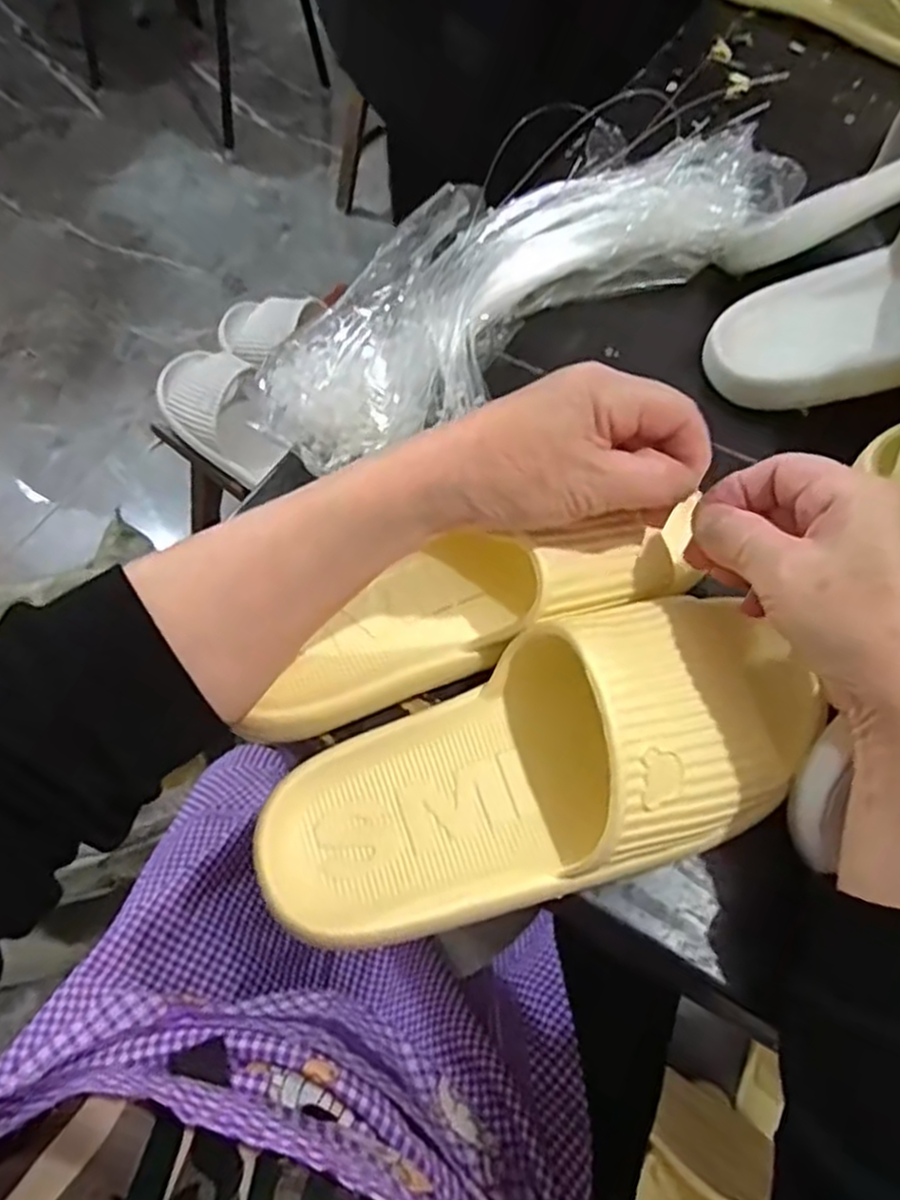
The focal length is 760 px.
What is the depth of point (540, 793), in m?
0.28
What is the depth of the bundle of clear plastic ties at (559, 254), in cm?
45.9
